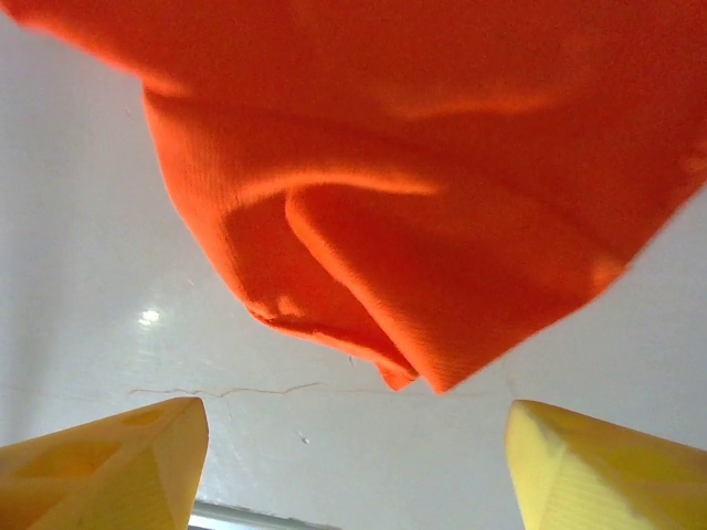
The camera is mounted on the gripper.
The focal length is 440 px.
<question>What planar move lines the claw up with the orange cloth seen at (413, 181), no forward motion? No need to be exact. Reply in plain English.</question>
<answer>2 cm to the right and 4 cm up in the gripper's own frame.</answer>
<question>how far ahead of the gripper tips is the orange cloth seen at (413, 181) along its axis
No need to be exact. Tell me briefly.</question>
<answer>6 cm in the pointing direction.</answer>
